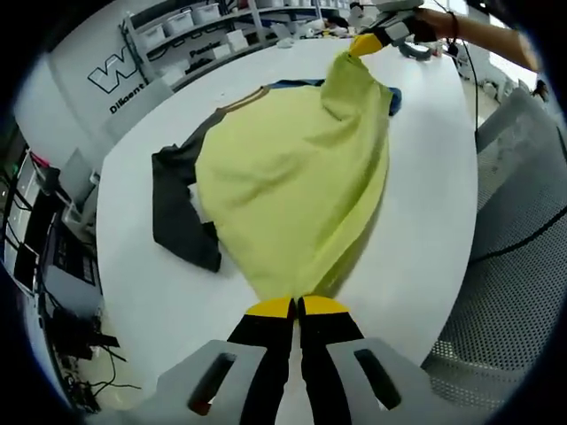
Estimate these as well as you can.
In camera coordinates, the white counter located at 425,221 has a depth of 148 mm.
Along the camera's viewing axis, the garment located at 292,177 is 195 mm out.
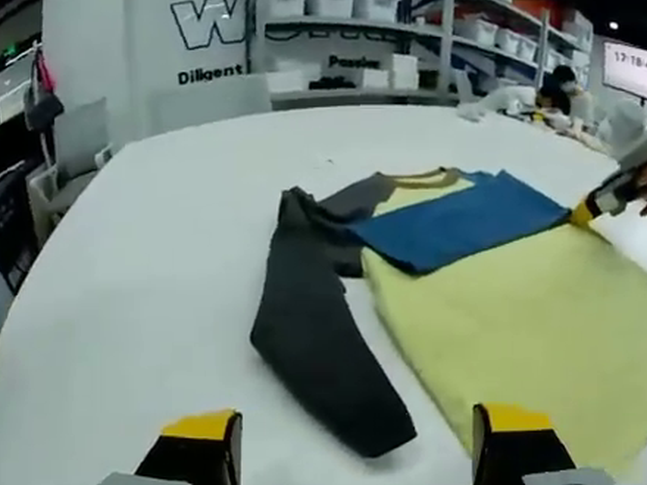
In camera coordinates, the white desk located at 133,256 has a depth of 300 mm.
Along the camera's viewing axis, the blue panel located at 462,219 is 326 mm out.
